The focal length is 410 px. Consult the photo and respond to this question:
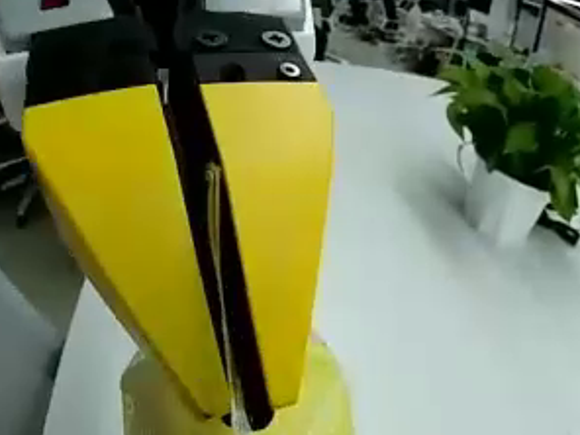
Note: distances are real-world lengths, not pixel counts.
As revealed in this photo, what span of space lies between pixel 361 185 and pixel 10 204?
1.982 meters

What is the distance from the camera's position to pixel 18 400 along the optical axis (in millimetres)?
314

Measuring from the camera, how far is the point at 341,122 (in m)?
1.059

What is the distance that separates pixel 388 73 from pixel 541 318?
1.450m

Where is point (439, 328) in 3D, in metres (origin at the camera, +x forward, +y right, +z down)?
(0.488, 0.193, 0.135)

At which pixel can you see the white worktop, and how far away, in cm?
[492,347], 46.9 cm

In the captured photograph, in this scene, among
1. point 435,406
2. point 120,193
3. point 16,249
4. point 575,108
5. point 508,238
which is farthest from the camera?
point 16,249

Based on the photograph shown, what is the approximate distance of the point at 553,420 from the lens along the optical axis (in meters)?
0.378

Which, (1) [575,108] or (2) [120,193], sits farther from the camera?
(1) [575,108]

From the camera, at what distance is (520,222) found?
2.102ft

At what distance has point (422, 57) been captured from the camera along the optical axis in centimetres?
526.9

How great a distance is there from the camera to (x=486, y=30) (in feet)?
16.353

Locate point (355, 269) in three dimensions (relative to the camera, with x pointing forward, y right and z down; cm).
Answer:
(56.6, 9.1, 7.1)

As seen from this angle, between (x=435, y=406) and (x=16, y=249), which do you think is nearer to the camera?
(x=435, y=406)

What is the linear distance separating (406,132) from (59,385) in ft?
3.264

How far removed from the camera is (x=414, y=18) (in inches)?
207.25

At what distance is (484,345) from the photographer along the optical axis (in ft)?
1.540

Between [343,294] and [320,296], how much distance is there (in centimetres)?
3.2
